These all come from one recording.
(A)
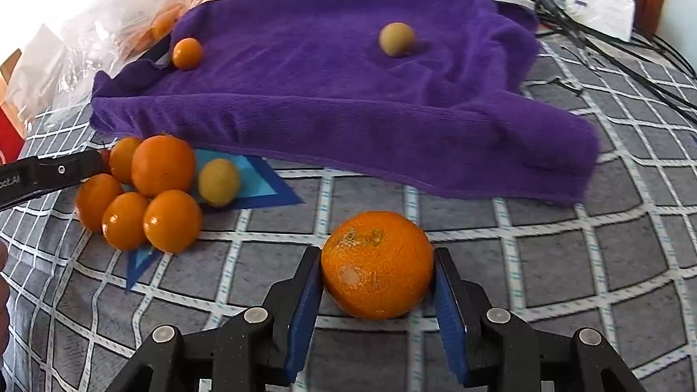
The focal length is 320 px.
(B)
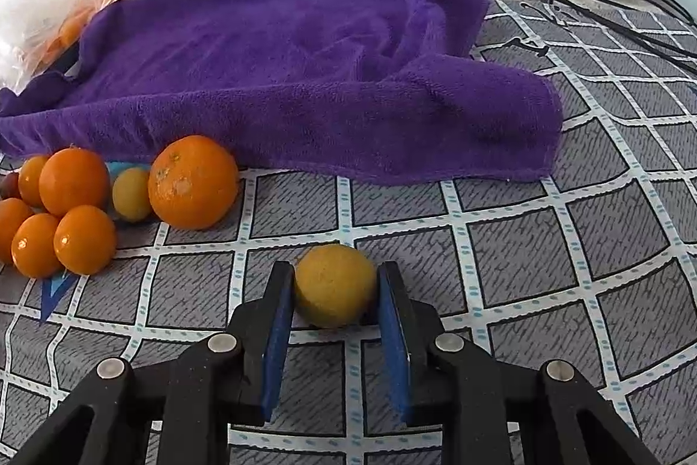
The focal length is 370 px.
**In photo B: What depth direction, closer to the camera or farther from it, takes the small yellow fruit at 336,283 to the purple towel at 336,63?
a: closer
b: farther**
b

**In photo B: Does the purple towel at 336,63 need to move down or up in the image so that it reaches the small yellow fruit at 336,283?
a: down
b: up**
a

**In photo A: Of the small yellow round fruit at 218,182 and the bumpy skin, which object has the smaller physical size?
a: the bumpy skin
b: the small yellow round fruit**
b

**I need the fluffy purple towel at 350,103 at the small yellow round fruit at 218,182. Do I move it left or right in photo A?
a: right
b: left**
b

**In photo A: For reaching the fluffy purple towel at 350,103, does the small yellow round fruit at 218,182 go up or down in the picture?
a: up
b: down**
a

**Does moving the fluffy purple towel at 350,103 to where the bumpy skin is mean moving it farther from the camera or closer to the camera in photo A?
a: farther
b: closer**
b

